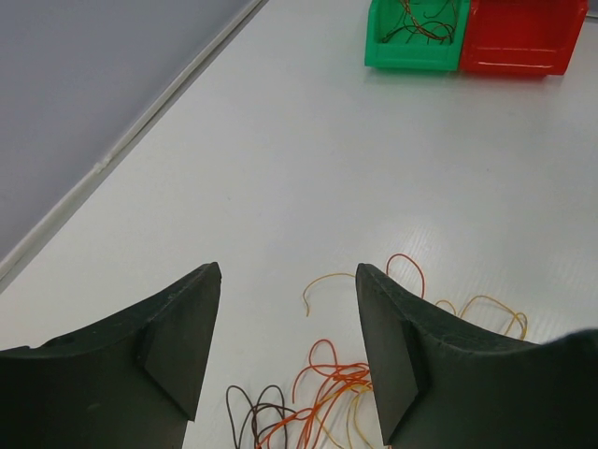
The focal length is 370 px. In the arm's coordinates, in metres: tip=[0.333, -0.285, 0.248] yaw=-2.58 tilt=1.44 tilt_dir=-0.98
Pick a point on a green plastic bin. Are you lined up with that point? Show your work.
Green plastic bin: at (391, 49)
Where the gripper would land if lowered straight down: (344, 372)
Gap right in the picture ≈ 0.093 m
Gap up in the picture ≈ 0.387 m
Picture right, in the arm's axes = (cos(yaw), sin(yaw)) = (cos(-2.58), sin(-2.58)) = (-0.846, -0.533)
Picture up, in the arm's axes = (-sin(yaw), cos(yaw)) = (0.533, -0.846)
Move = gap right · picture right + gap up · picture up = 0.093 · (-0.846, -0.533) + 0.387 · (0.533, -0.846) = (0.128, -0.377) m
Target = tip + move = (0.333, -0.285) + (0.128, -0.377) = (0.461, -0.662) m
Distance to move = √(0.128² + (-0.377)²) = 0.398 m
Lined up (within 0.02 m)? 0.398 ≥ 0.02, so no
